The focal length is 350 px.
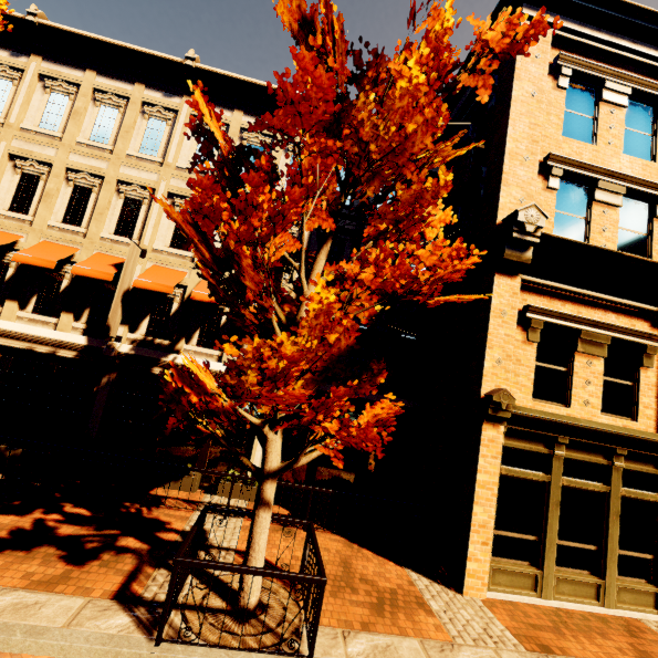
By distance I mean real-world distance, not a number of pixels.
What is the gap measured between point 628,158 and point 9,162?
18482mm

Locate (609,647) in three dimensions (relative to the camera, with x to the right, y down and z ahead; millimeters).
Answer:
(5077, 5766, 6390)

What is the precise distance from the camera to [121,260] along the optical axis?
36.6ft

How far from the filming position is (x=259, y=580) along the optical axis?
540 cm

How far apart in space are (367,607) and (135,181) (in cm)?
1327

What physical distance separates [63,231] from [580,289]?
15.0 meters

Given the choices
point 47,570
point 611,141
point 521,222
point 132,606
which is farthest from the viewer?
point 611,141

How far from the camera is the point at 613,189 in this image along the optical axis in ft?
30.4

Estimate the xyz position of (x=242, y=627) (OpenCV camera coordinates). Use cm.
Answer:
(-112, 387, 453)

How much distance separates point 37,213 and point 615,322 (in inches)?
664

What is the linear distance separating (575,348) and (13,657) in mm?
11211

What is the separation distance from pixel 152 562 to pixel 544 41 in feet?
49.5

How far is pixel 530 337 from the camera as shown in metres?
8.48

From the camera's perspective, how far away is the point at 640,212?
31.4 ft

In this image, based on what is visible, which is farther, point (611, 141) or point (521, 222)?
point (611, 141)

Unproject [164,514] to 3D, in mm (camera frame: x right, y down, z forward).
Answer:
(-3888, 4372, 8246)

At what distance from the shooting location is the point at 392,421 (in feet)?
18.1

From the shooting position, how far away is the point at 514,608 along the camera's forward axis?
23.3 ft

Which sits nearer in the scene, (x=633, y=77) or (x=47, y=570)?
(x=47, y=570)

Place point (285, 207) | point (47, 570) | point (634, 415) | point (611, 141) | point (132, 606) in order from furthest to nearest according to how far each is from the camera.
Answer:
point (611, 141)
point (634, 415)
point (47, 570)
point (132, 606)
point (285, 207)

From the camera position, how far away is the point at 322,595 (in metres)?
4.71

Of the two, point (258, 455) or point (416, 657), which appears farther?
point (258, 455)

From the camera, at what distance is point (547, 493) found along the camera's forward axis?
796 centimetres
